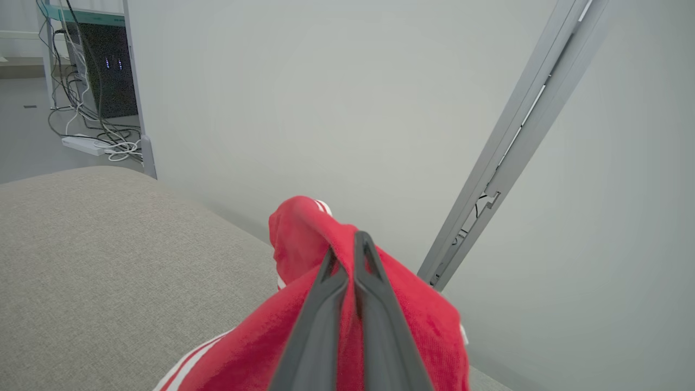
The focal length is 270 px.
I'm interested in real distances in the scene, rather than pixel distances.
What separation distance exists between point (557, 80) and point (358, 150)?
1.068ft

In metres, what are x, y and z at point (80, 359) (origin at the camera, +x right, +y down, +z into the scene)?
(-0.220, 0.137, 0.210)

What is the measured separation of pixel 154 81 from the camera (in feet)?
2.481

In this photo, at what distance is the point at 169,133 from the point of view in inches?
31.68

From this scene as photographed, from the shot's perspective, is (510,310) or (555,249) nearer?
(555,249)

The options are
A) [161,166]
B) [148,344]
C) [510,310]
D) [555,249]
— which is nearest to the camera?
[148,344]

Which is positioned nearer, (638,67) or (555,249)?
(638,67)

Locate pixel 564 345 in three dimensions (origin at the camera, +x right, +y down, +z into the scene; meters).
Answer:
(0.394, 0.271, 0.467)

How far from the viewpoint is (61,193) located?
1.193ft

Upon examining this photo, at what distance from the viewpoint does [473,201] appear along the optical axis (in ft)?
1.535

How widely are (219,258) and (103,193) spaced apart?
0.707 ft

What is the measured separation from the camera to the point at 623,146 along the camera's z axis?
34.5 cm

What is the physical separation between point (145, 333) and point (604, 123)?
0.589m

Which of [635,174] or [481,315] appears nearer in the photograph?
[635,174]

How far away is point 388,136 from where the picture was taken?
1.620 ft

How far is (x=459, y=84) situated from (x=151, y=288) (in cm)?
48.7

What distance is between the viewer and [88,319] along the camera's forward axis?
23.8 cm

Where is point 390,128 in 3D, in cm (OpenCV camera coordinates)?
(8.0, -12.0, 48.7)

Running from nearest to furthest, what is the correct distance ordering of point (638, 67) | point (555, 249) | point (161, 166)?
point (638, 67)
point (555, 249)
point (161, 166)

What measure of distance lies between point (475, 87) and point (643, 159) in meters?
0.240

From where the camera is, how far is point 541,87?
0.370m

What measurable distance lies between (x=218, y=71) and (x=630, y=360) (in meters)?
0.987

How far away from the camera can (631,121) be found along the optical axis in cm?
33.2
